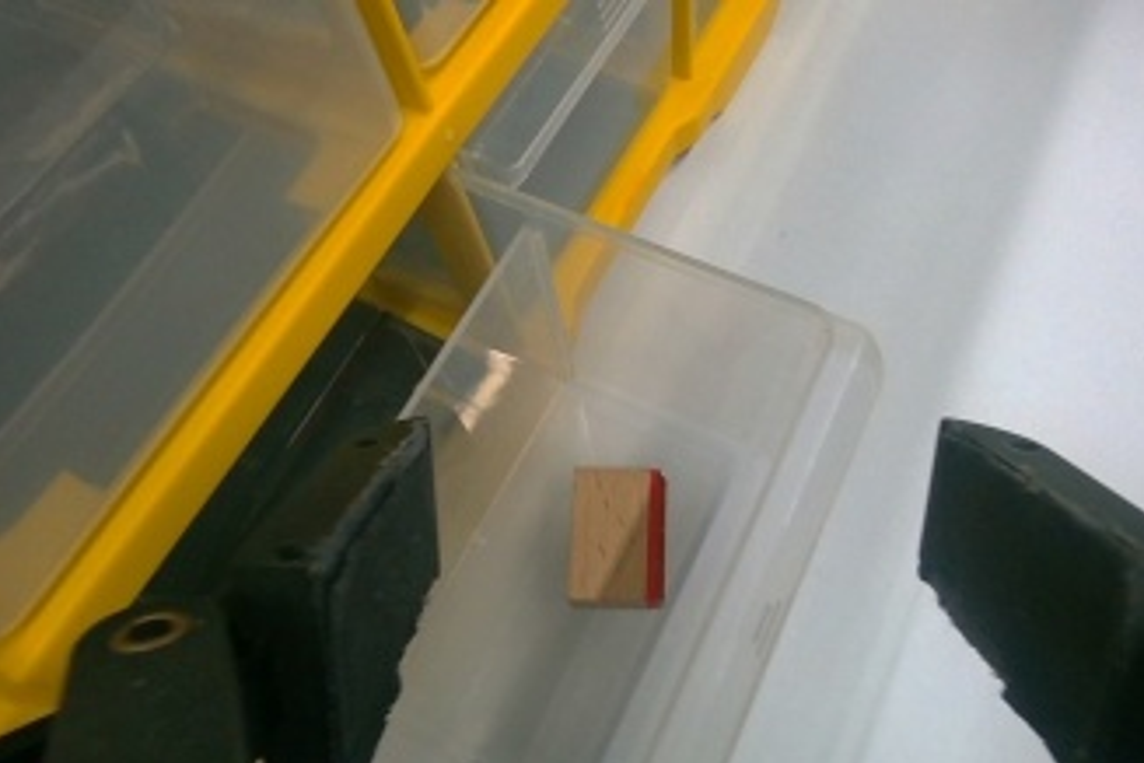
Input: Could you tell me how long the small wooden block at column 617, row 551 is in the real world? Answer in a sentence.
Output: The span of the small wooden block at column 617, row 551 along its longest direction is 3.5 cm.
